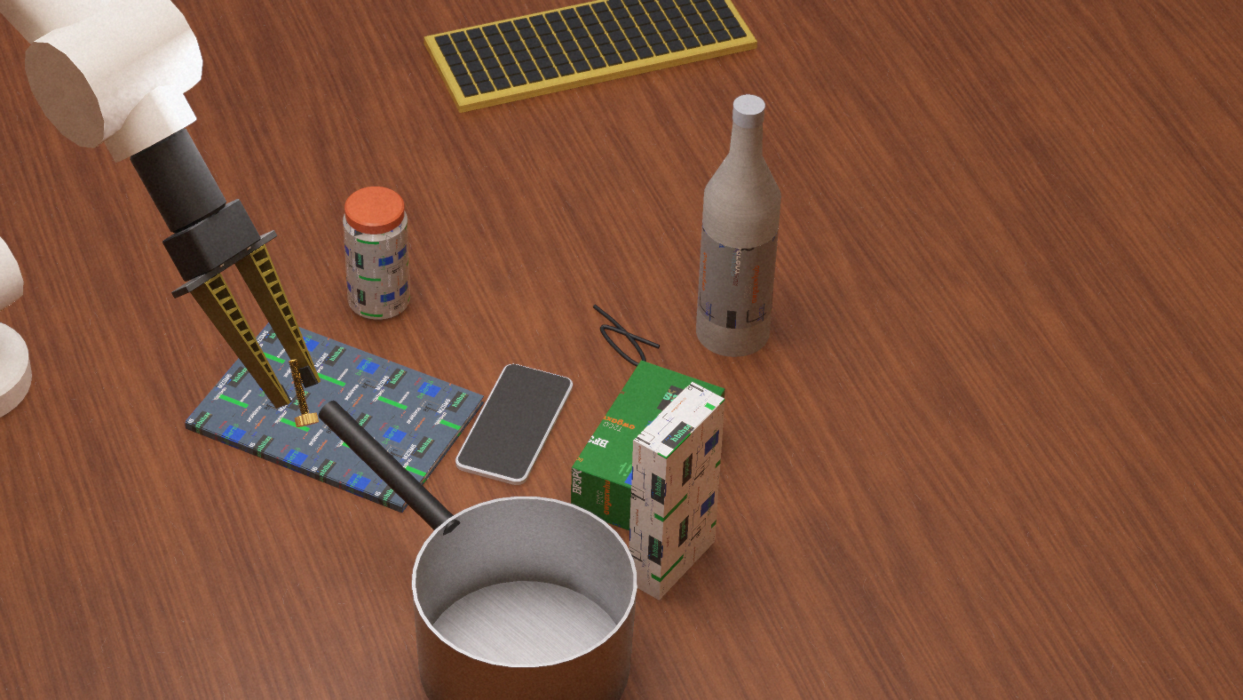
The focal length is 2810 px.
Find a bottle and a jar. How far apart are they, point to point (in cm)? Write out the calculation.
Bottle: at (739, 242), depth ≈ 276.0 cm
Jar: at (376, 253), depth ≈ 282.4 cm
Offset in the image plane ≈ 36.1 cm
Depth offset = 282.4 - 276.0 = 6.4 cm
Straight-line distance = √(offset in the image plane² + depth offset²) = √(36.1² + 6.4²) = 36.7 cm
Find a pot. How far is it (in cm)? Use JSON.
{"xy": [511, 592], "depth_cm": 263.4}
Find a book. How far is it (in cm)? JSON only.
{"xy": [364, 390], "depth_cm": 280.9}
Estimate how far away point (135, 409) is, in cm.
279.6
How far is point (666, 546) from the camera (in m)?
2.592
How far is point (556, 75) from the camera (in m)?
3.160
